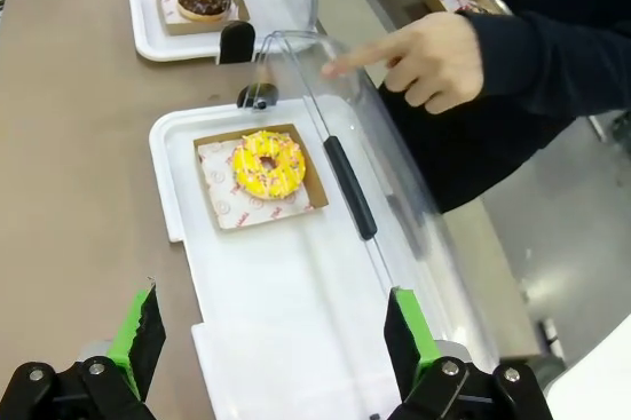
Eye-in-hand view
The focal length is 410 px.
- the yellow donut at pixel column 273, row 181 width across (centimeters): 9.1
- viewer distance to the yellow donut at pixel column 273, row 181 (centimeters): 51.7
